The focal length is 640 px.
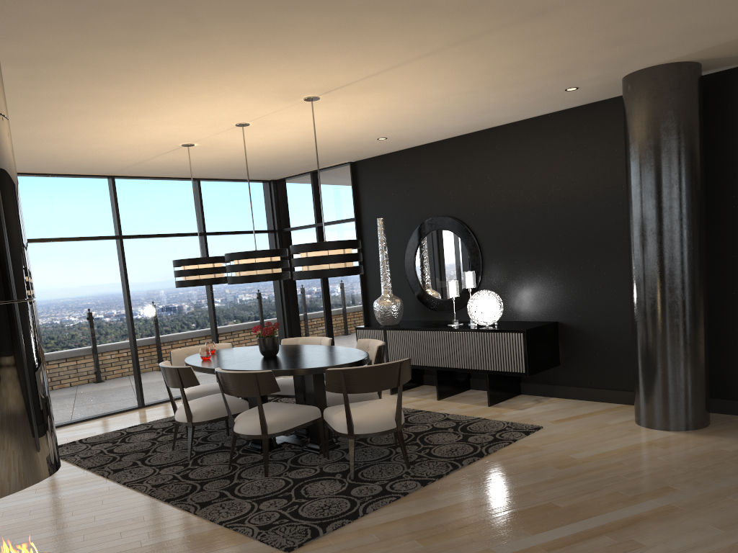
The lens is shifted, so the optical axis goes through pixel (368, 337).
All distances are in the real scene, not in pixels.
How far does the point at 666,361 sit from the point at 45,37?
15.0 ft

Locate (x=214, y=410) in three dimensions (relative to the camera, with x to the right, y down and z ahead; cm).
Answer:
(-128, 60, 527)

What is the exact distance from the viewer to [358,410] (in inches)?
183

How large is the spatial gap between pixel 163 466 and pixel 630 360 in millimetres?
4157

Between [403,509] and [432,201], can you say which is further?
[432,201]

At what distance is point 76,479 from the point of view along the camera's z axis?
5027mm

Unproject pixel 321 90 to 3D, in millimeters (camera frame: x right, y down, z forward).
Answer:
(-334, -1749, 4501)

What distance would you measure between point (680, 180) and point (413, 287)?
331 centimetres

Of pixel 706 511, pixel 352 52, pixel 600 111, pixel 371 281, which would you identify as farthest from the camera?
pixel 371 281

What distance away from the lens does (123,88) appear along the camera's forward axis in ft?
13.3

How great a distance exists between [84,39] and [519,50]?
2.52 meters

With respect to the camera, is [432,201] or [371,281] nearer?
[432,201]

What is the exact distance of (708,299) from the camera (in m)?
5.24

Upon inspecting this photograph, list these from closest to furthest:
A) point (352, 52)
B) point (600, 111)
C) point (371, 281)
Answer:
point (352, 52)
point (600, 111)
point (371, 281)

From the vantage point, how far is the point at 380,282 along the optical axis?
7798mm

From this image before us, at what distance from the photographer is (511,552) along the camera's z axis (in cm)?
320

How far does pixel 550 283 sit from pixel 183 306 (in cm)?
448

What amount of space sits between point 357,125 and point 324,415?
2.70 metres

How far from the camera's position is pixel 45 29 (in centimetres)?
303

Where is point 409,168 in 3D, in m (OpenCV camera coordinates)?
(0.46, -1.92, 7.22)

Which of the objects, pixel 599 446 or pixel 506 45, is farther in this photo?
pixel 599 446

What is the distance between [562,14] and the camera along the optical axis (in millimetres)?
3430

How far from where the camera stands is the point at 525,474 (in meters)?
4.28
